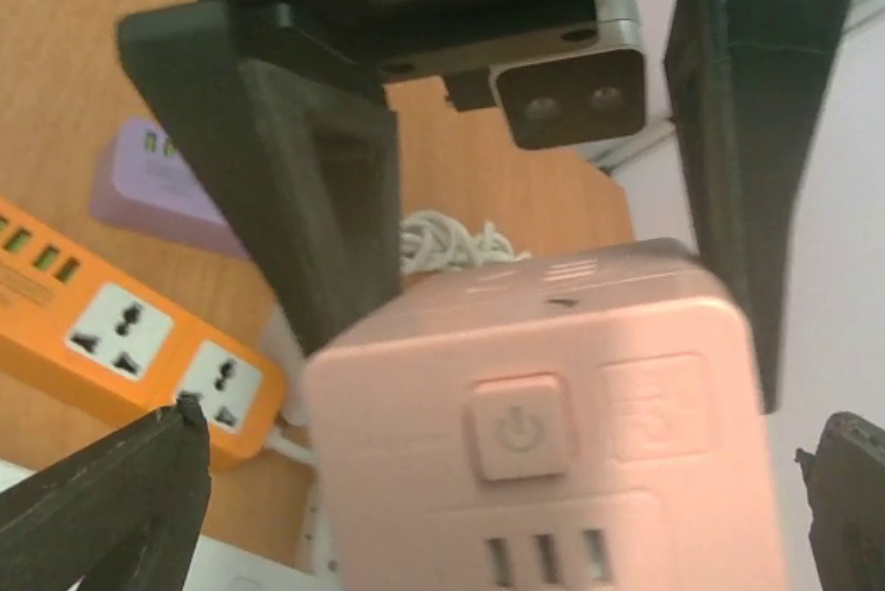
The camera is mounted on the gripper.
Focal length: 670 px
the white square adapter at pixel <538, 432> in-plane end effector correction = Right 0.4 cm; up 1.2 cm.
distance from camera to the white square adapter at pixel <538, 432> = 8.2 cm.
